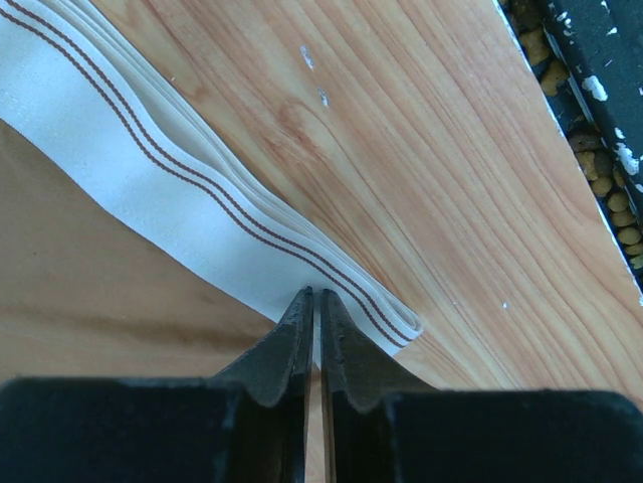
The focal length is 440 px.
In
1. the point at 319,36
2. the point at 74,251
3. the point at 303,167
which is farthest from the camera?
the point at 74,251

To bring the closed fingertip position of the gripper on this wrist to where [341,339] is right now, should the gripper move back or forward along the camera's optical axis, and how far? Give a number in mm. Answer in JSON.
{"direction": "back", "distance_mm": 52}

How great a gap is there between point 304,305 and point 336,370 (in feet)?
0.143

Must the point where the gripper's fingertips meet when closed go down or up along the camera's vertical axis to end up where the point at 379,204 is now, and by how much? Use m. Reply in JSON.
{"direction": "up", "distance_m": 0.030}

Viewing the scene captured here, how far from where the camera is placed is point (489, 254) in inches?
5.44

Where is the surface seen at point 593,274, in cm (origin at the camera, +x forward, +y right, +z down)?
(13.7, 8.7, 1.0)

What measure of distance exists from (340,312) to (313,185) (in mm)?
40

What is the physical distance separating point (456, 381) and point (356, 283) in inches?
2.59

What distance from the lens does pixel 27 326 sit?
0.577 ft

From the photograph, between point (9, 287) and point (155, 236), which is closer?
point (155, 236)

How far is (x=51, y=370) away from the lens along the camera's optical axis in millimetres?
191

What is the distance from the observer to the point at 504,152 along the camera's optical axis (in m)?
0.120

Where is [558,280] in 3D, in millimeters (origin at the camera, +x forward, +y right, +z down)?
(140, 77, 13)

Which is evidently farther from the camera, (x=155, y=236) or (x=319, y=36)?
(x=155, y=236)

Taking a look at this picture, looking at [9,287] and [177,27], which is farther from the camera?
[9,287]

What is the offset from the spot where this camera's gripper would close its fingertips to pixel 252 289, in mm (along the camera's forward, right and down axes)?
(1, -22, -2)

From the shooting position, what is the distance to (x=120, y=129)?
0.125 metres

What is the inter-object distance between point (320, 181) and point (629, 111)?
0.272ft

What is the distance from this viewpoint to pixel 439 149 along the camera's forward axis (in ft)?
0.398

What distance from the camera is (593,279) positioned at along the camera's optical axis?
0.138 meters

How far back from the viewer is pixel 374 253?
0.470 feet

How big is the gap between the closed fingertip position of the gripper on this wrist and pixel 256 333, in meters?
0.030

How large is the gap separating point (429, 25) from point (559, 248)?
0.255 feet

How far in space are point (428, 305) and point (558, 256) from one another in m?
0.044

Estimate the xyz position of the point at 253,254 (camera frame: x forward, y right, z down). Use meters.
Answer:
(0.142, -0.022, 0.004)

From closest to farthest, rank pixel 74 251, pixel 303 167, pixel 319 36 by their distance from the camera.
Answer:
1. pixel 319 36
2. pixel 303 167
3. pixel 74 251

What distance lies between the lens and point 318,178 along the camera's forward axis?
0.430 ft
